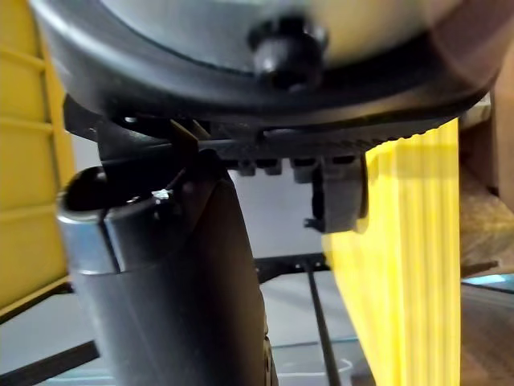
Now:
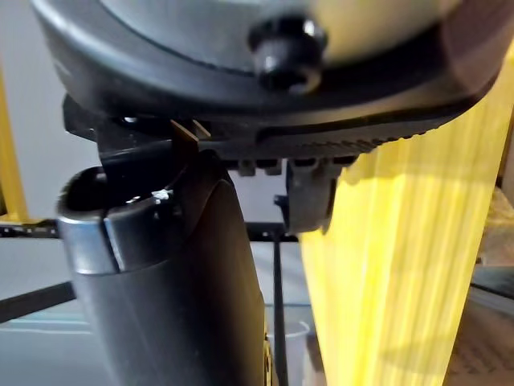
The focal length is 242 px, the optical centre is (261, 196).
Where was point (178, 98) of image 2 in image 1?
on the gripper
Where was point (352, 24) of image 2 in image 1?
on the gripper
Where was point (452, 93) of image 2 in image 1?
on the gripper
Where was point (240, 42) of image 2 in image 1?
on the gripper
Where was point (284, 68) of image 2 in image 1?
on the gripper
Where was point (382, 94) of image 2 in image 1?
on the gripper
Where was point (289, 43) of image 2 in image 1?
on the gripper
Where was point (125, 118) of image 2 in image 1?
on the gripper
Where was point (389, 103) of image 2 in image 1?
on the gripper
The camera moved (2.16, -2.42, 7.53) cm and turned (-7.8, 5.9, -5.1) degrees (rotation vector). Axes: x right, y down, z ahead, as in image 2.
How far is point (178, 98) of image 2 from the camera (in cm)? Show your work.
In image 1: it moves with the camera, so can't triangulate
Depth by eye: about 5.6 cm
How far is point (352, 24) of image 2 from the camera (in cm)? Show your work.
In image 1: it moves with the camera, so can't triangulate
Depth by eye: about 4.9 cm
